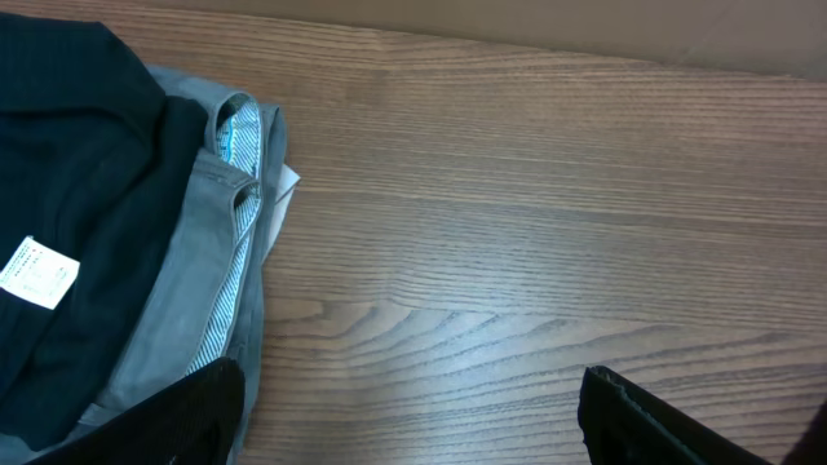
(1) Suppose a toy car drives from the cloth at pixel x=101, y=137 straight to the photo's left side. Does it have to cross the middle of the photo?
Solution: no
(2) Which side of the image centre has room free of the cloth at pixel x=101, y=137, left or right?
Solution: right
